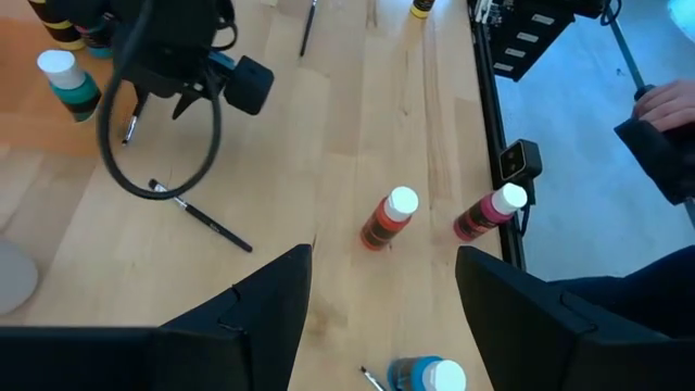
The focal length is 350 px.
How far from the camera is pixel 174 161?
39.0 cm

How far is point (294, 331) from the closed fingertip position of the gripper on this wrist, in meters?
0.04

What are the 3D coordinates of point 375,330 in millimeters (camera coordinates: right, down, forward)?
(25, 135, 360)

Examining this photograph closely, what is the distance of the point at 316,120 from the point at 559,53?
226.1cm

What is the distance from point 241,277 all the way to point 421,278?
0.20m

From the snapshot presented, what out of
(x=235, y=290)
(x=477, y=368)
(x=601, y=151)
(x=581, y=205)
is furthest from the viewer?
(x=601, y=151)

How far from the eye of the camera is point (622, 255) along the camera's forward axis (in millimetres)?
1555

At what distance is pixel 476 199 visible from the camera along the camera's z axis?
0.46 m

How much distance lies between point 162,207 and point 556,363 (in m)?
0.38

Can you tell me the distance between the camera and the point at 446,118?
50.9 centimetres

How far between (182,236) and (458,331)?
0.31 m

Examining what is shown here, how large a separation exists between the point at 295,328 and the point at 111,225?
0.34 metres

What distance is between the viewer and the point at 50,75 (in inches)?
11.66

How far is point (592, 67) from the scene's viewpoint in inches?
84.19

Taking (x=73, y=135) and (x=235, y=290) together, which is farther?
(x=73, y=135)

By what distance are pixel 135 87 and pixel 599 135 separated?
218.1 cm

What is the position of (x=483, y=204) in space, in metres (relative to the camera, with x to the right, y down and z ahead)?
(0.142, 0.006, 0.375)

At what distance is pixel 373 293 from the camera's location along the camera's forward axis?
0.38 meters

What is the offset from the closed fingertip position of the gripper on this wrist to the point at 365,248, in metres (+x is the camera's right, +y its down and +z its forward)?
(0.006, 0.036, 0.287)

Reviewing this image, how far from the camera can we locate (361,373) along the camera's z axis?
0.34 meters

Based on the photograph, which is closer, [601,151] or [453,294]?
[453,294]

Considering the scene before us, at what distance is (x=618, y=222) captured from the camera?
5.361 feet

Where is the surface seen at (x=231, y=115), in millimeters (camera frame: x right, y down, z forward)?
(-146, -102, 431)

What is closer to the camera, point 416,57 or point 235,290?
point 235,290

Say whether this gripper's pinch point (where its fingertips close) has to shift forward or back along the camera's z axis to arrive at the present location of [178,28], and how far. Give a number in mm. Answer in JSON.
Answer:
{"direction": "forward", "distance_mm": 143}

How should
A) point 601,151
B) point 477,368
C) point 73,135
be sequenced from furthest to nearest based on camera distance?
1. point 601,151
2. point 477,368
3. point 73,135

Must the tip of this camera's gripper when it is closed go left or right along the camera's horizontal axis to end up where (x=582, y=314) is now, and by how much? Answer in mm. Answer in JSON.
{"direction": "right", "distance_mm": 33}
